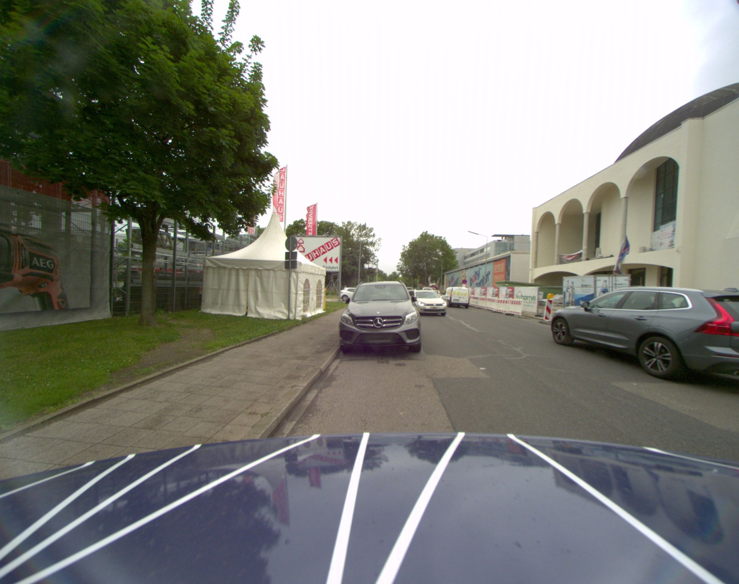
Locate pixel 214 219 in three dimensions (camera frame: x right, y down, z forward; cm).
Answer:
(-366, -169, 657)

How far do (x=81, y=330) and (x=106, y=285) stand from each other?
6.23ft

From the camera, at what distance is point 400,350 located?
6020 millimetres

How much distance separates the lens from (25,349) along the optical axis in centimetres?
530

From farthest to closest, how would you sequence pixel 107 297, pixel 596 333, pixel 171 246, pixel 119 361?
pixel 171 246 → pixel 107 297 → pixel 596 333 → pixel 119 361

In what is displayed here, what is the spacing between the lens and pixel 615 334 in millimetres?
5947

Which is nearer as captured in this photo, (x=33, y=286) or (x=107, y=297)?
(x=33, y=286)

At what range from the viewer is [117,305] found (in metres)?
8.86

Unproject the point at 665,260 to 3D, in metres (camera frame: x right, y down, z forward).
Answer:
(18.43, -1.98, 17.76)

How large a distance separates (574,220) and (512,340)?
107ft

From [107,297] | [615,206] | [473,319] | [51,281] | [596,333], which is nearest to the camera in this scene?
[596,333]

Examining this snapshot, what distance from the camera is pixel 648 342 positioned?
516 centimetres

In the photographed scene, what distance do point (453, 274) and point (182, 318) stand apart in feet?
243

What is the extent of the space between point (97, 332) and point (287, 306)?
5.44 meters

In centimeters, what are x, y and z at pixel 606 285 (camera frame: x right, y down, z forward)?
(1250, -35, 1497)

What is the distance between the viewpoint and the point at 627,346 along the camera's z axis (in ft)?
18.6

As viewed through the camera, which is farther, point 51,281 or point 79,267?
point 79,267

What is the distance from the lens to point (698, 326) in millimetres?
4422

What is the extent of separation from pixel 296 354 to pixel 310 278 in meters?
6.26

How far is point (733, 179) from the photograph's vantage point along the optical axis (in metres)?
14.8

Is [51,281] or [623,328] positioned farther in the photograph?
[51,281]

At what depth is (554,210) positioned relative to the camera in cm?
3016

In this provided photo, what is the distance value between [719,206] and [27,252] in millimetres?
28534
